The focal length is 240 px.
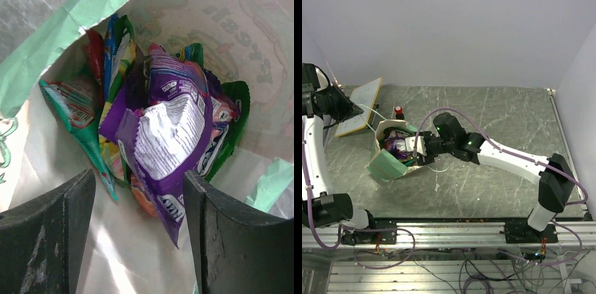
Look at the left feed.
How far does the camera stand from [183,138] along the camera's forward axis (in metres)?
0.184

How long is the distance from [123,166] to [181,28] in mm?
154

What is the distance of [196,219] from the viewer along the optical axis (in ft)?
0.347

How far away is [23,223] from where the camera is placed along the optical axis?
6.9cm

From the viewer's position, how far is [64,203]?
0.095 m

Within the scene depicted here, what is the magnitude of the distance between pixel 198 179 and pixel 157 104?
8.1 centimetres

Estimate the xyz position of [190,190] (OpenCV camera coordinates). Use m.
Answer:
(0.022, 0.022, 0.120)

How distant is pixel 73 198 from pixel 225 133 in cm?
20.6

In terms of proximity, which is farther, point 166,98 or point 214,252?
point 166,98

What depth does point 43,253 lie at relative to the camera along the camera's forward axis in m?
0.076

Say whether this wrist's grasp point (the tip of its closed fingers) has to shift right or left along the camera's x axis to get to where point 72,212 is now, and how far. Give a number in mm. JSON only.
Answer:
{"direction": "left", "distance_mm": 30}

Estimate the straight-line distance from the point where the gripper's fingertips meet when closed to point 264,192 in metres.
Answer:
0.085

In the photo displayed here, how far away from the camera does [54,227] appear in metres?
0.085

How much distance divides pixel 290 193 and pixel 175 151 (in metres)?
0.502

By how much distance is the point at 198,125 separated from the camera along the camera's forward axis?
0.189 meters

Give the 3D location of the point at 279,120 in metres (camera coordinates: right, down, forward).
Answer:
(0.126, -0.025, 0.226)

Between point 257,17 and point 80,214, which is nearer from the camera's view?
point 80,214

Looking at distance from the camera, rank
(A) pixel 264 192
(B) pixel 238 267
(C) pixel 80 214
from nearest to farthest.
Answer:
(B) pixel 238 267 < (C) pixel 80 214 < (A) pixel 264 192

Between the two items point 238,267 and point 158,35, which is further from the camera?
point 158,35

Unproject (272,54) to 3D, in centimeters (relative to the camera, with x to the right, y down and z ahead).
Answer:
(11.0, -8.1, 20.8)

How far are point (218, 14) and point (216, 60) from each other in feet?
0.197

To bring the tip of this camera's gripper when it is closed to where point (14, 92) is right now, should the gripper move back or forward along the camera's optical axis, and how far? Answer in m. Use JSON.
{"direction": "back", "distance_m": 0.038}

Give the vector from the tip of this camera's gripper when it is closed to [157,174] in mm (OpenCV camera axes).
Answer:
(10, 5, 32)

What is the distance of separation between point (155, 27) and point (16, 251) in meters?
0.255

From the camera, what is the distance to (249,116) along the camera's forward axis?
0.262 metres

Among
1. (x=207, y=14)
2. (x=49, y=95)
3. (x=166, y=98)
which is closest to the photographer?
(x=166, y=98)

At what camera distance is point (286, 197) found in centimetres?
55.0
